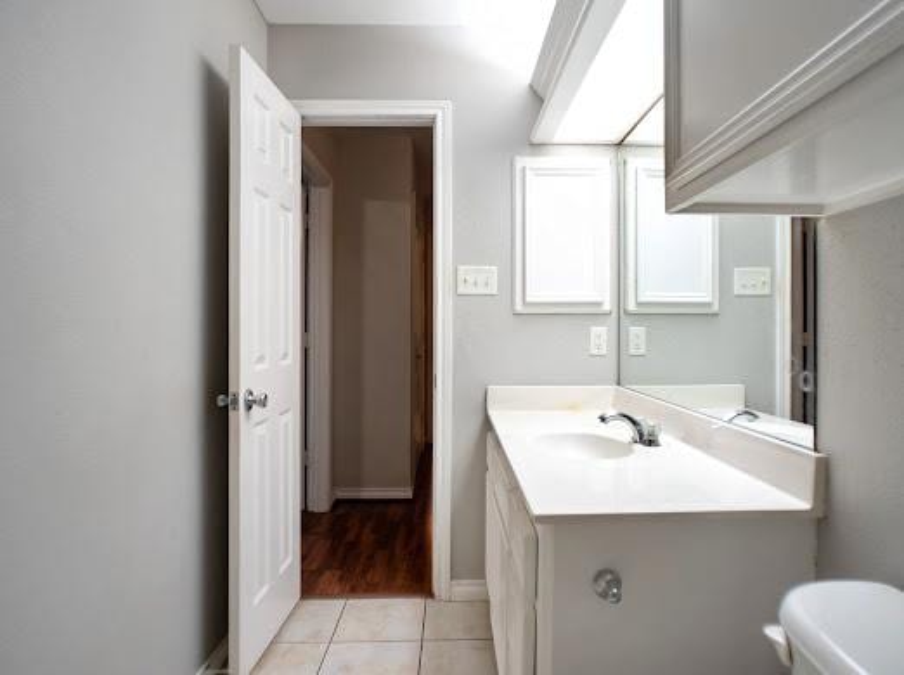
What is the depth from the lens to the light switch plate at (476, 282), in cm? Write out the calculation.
Edge pixels: (456, 280), (498, 280)
Real size across the view ~ 18.1 cm
Size in the image = 498 - 456 = 42 px
Focal length ~ 490 px
Depth = focal length * real size / size in the image = 490 * 18.1 / 42 = 211.2 cm
